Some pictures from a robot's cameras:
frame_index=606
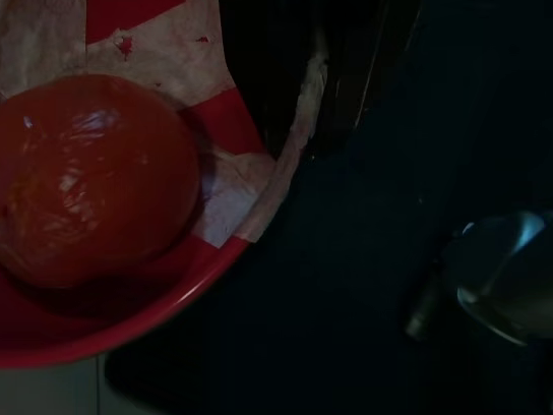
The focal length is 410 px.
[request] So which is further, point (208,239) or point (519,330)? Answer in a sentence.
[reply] Of point (208,239) and point (519,330), the one sitting further away is point (519,330).
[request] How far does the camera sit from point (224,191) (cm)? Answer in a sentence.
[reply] Seen from the camera, point (224,191) lies at a depth of 11.0 cm.
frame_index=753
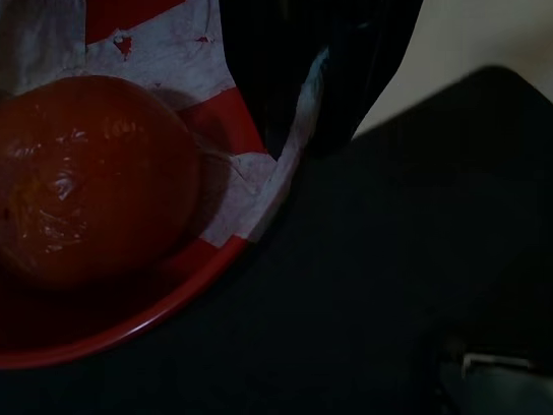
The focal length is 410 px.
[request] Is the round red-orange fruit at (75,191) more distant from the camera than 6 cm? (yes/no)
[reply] Yes
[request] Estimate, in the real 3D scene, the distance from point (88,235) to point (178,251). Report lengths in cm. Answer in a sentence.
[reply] The distance from point (88,235) to point (178,251) is 2.5 cm.
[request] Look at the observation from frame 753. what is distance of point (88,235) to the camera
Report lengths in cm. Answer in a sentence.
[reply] Relative to the camera, point (88,235) sits at a depth of 10.0 cm.
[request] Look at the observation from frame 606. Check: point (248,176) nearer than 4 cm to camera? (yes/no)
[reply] No
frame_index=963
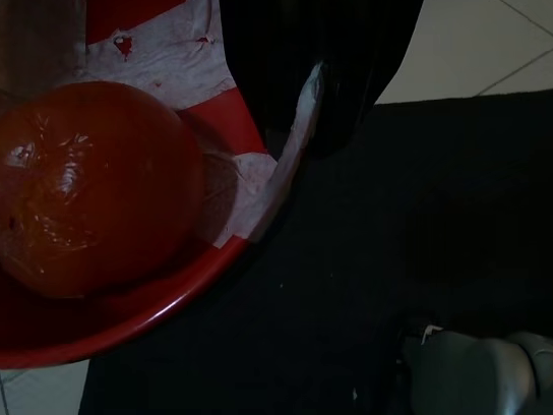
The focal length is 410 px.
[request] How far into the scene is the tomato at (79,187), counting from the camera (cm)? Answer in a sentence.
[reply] Looking through the camera, the tomato at (79,187) is about 9.6 cm away.
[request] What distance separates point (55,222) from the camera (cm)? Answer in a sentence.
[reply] The estimated depth of point (55,222) from the camera is 9.6 cm.
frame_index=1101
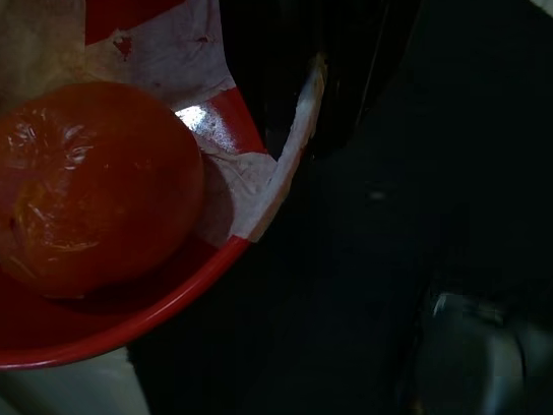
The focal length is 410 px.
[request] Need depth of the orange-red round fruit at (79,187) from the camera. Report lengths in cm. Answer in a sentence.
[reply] Relative to the camera, the orange-red round fruit at (79,187) sits at a depth of 9.8 cm.
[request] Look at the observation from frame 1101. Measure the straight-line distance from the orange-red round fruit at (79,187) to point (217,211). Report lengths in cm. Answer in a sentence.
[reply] The real-world distance between the orange-red round fruit at (79,187) and point (217,211) is approximately 4.1 cm.
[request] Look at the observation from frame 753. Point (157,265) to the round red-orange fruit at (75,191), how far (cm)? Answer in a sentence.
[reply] Measured in 3D, the distance from point (157,265) to the round red-orange fruit at (75,191) is 3.2 cm.
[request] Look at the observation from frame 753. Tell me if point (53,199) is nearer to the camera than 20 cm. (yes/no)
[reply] Yes
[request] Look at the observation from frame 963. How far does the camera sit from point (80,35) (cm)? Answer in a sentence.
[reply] Seen from the camera, point (80,35) lies at a depth of 15.2 cm.
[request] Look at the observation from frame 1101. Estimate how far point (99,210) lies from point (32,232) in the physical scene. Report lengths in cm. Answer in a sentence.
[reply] The estimated distance from point (99,210) to point (32,232) is 1.7 cm.
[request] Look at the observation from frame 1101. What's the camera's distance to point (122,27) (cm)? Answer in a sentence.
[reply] As far as I can tell, point (122,27) is 14.6 cm from the camera.
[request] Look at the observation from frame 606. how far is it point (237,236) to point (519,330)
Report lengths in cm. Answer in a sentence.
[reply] The straight-line distance between point (237,236) and point (519,330) is 37.3 cm.
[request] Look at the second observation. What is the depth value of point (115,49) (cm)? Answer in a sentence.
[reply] The distance between the lens and point (115,49) is 15.0 cm.
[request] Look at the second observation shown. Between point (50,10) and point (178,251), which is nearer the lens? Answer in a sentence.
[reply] Between point (178,251) and point (50,10), the one more in the foreground is point (178,251).
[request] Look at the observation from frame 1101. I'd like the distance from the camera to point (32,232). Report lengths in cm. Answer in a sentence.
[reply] The z-distance from the camera to point (32,232) is 9.8 cm.
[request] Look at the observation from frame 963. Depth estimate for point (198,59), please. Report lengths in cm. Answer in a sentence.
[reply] The scene depth at point (198,59) is 14.1 cm.
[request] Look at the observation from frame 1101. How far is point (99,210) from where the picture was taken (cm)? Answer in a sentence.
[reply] The z-distance from the camera to point (99,210) is 10.0 cm.
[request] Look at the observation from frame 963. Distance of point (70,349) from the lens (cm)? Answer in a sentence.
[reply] The camera sees point (70,349) at a depth of 8.9 cm.
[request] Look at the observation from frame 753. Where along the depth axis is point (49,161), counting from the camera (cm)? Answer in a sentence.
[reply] In camera coordinates, point (49,161) has a depth of 9.5 cm.
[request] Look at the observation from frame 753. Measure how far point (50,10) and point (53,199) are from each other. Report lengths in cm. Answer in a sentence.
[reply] The distance from point (50,10) to point (53,199) is 9.5 cm.
